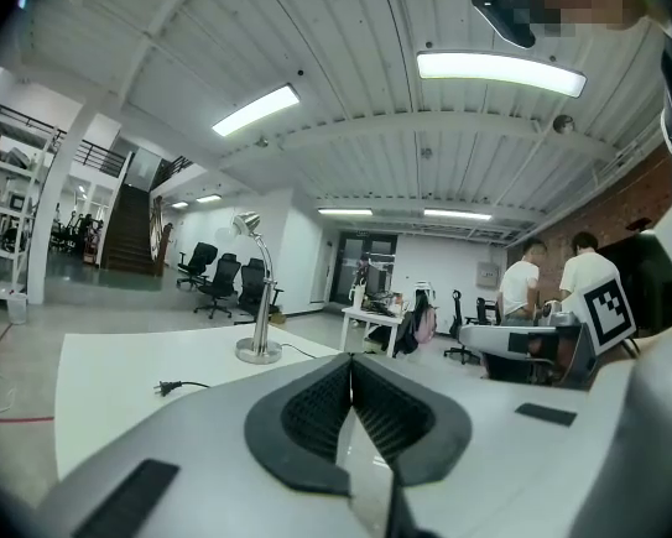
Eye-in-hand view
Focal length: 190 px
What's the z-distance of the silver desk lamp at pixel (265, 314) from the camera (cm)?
approx. 56.5 centimeters

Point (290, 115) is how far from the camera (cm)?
approx. 187.7 centimeters

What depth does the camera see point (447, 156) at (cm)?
approx. 203.1 centimeters

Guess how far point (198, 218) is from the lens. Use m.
approx. 4.837 meters

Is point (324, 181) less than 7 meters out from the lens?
yep

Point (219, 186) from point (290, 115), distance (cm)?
approx. 315.7 centimeters

